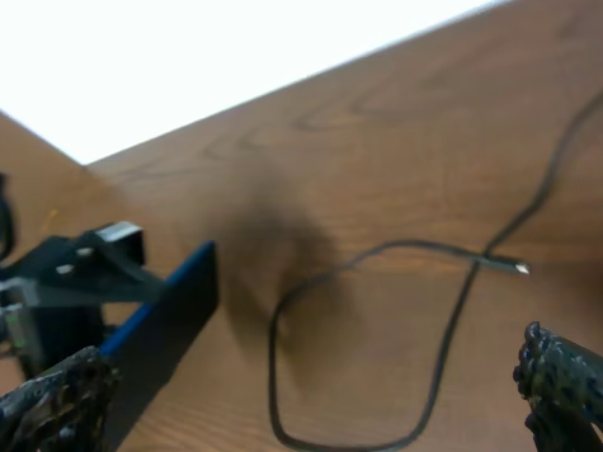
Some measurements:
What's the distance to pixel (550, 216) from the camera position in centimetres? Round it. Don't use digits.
thirty-two centimetres
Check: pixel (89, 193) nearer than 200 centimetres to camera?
yes
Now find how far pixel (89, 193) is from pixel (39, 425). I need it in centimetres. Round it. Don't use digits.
ninety-five centimetres
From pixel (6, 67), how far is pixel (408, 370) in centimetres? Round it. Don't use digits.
eighty-nine centimetres
